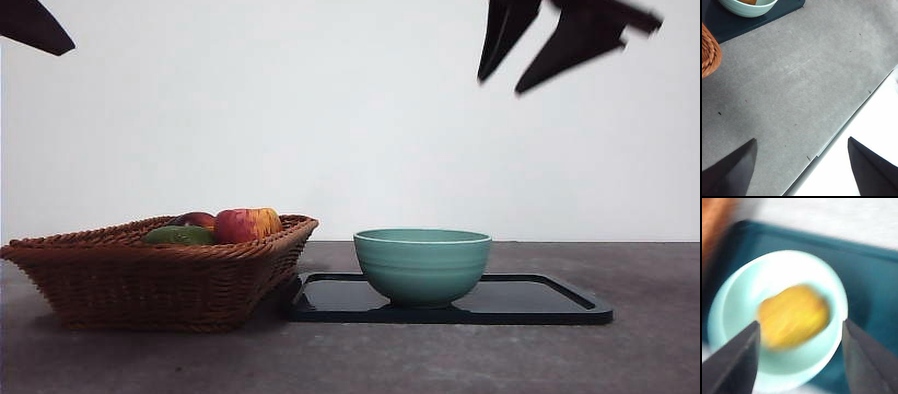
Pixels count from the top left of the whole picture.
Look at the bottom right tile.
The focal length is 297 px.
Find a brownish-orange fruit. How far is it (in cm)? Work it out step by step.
Location: (793, 315)
Edge pixels: (780, 293), (804, 341)
Span in pixels = sqrt((804 - 780)**2 + (341 - 293)**2) = 54 px
Actual span ~ 4.9 cm
Depth = focal length * actual span / span in pixels = 297 * 4.9 / 54 = 27.0 cm
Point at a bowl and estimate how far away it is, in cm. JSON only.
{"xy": [778, 269], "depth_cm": 29.8}
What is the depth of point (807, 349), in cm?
27.6
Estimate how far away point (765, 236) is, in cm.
36.3
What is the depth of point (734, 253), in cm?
36.3
